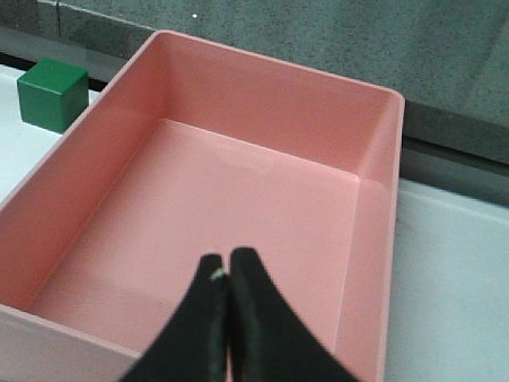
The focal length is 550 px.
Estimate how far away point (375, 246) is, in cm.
39.5
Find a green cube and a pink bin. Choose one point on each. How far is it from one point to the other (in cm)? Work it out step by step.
Green cube: at (53, 87), depth ≈ 52.6 cm
Pink bin: at (217, 148), depth ≈ 55.7 cm
Gap in the image plane ≈ 16.4 cm
Depth gap = 55.7 − 52.6 = 3.1 cm
Distance = √(gap in the image plane² + depth gap²) = √(16.4² + 3.1²) = 16.7 cm
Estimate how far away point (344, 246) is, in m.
0.481
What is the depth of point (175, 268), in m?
0.436
